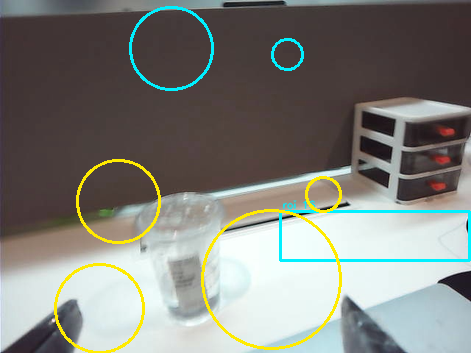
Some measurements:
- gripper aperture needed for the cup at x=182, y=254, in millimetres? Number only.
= 72
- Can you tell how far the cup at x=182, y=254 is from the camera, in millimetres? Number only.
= 331
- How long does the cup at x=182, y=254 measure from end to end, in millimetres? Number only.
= 134
